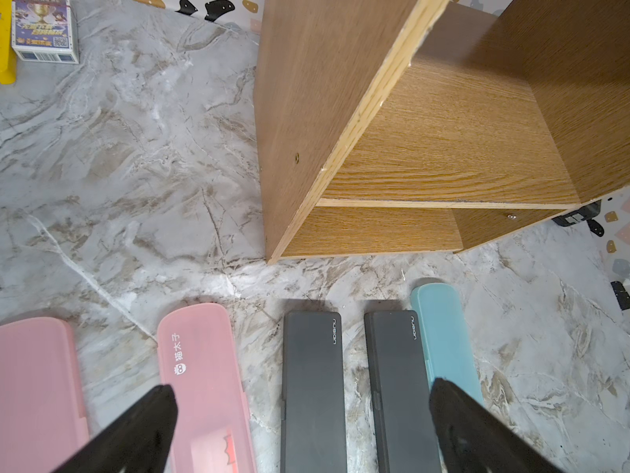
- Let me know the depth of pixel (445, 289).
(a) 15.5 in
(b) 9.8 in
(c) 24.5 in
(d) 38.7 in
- (a)
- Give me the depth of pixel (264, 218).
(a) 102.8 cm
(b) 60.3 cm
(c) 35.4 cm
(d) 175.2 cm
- (c)
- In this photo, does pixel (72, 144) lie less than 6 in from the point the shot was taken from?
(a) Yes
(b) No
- (b)
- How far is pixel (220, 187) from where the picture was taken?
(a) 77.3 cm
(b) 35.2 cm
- (b)
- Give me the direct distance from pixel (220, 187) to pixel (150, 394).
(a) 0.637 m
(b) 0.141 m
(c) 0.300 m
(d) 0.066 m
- (c)
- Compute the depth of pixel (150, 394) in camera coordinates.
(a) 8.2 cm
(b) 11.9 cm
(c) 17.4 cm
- (a)
